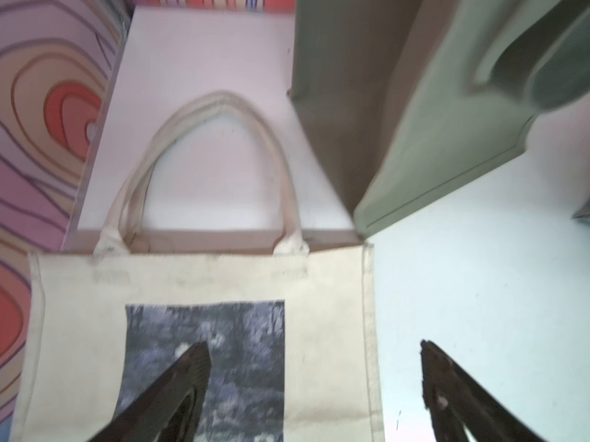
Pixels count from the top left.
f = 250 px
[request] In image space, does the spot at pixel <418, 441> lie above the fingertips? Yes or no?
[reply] No.
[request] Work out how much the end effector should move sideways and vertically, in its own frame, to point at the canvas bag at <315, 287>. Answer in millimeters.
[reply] The sideways and vertical offset from the gripper's axis to the canvas bag at <315, 287> is 5 mm right and 101 mm down.
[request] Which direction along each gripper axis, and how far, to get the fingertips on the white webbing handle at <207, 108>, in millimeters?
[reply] In the end effector's own frame, reaching the white webbing handle at <207, 108> takes a move of 139 mm left, 61 mm up and 296 mm forward.
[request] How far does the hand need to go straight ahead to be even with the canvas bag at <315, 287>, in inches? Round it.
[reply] The canvas bag at <315, 287>: 6 in.
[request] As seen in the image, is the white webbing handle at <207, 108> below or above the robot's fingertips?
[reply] The white webbing handle at <207, 108> appears above the robot's fingertips in the image.
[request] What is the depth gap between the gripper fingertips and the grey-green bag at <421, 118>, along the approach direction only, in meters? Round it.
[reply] I'd say 0.10 m.
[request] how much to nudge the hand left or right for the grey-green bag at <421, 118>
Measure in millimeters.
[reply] About 70 mm right.
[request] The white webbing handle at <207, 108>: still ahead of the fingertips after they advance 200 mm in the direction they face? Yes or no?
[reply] Yes
